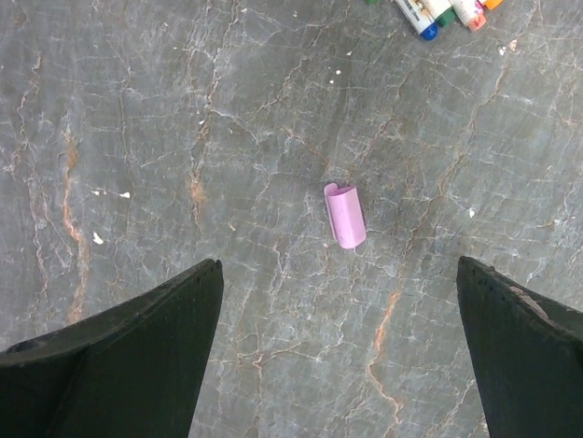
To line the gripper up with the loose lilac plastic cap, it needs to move 4 millimetres to the right.
